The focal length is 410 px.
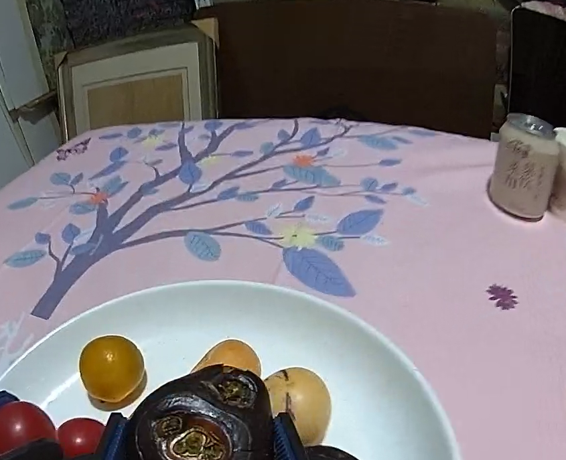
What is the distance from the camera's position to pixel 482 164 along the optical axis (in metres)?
0.451

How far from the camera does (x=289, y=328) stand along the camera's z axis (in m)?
0.232

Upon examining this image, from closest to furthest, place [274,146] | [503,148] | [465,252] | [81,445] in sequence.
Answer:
[81,445] < [465,252] < [503,148] < [274,146]

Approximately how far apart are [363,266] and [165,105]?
115.6 cm

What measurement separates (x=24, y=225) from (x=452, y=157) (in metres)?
0.494

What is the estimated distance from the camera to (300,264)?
0.317 meters

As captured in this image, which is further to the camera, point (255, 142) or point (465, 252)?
point (255, 142)

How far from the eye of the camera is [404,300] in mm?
282

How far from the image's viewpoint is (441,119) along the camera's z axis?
3.740 ft

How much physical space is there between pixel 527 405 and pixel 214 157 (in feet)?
1.344

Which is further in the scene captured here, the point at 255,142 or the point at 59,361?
the point at 255,142

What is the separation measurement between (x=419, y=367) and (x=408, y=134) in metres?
0.356

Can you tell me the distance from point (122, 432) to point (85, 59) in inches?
60.54

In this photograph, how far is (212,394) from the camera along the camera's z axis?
106 mm

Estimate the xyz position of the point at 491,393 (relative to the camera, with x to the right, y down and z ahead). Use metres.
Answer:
(0.132, 0.089, 0.215)

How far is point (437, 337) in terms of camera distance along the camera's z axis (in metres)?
0.253

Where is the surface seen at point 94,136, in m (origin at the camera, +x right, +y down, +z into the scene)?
(-0.291, -0.163, 0.605)

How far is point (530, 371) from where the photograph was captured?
0.225 m

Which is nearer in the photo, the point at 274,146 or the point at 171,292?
the point at 171,292

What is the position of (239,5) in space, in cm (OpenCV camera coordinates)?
(-9.6, -70.6, 114.2)

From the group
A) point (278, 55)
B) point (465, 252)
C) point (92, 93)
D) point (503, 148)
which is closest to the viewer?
point (465, 252)

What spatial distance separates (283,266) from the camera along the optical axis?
31.7cm

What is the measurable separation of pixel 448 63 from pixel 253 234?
1004 millimetres
